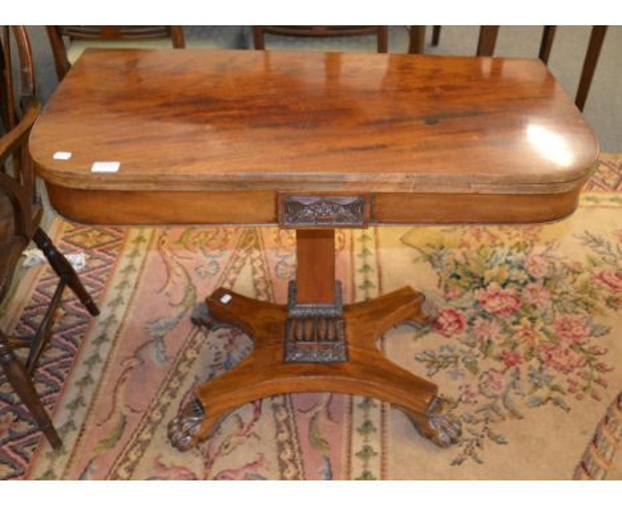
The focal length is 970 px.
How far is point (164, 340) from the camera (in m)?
2.208
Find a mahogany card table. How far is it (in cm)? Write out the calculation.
Location: (310, 185)
Edges: (39, 173), (577, 193)
Apparent span = sqrt((577 - 39)^2 + (193 - 173)^2) = 538 px
Real span ≈ 92.6 cm
Distance from the camera = focal length * real span / apparent span = 970 * 92.6 / 538 = 167.0 cm
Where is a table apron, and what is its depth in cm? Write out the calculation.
Location: (267, 207)
Edges: (52, 203), (574, 207)
Apparent span = sqrt((574 - 52)^2 + (207 - 203)^2) = 522 px
Real span ≈ 86.0 cm
Distance from the camera = focal length * real span / apparent span = 970 * 86.0 / 522 = 159.8 cm
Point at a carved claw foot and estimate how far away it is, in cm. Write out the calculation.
Location: (439, 425)
Edges: (428, 408), (456, 441)
Apparent span = sqrt((456 - 428)^2 + (441 - 408)^2) = 43 px
Real span ≈ 8.8 cm
Distance from the camera = focal length * real span / apparent span = 970 * 8.8 / 43 = 198.5 cm
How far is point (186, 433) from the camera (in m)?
1.943
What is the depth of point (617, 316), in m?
2.274
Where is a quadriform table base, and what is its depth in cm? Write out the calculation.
Location: (312, 352)
Edges: (196, 323), (429, 317)
Apparent span = sqrt((429 - 196)^2 + (323 - 317)^2) = 233 px
Real span ≈ 48.2 cm
Distance from the camera = focal length * real span / apparent span = 970 * 48.2 / 233 = 200.7 cm
